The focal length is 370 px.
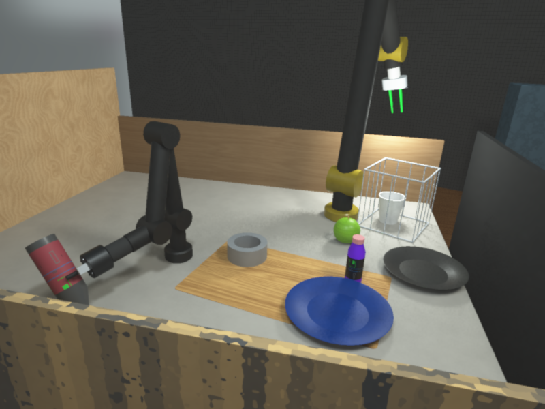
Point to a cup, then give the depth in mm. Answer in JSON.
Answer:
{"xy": [392, 207], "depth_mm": 1285}

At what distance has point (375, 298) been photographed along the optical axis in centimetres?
89.6

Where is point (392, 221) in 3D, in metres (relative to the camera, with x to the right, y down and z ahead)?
(0.420, 0.059, 1.313)

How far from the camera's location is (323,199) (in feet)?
5.00

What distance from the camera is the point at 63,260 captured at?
0.77 meters

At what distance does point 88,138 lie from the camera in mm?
1512

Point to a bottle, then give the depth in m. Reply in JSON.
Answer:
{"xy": [58, 270], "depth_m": 0.759}

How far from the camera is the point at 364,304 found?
88.7 cm

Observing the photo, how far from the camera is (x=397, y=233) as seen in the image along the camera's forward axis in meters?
1.26

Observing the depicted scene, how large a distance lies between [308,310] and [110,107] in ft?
4.20

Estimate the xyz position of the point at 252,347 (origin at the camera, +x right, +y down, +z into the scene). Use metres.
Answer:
(-0.024, 0.173, 0.453)

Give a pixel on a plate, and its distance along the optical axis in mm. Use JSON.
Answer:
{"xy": [339, 310], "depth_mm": 864}

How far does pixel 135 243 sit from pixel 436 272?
0.79 metres

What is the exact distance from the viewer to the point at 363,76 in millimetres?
1201

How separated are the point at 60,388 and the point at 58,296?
0.25 m

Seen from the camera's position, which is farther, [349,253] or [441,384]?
[349,253]

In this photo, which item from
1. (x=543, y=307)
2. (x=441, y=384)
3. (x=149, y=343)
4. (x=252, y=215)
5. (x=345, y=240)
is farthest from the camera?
(x=252, y=215)

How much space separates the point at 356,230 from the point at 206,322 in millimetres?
545

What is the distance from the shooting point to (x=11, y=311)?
524 millimetres
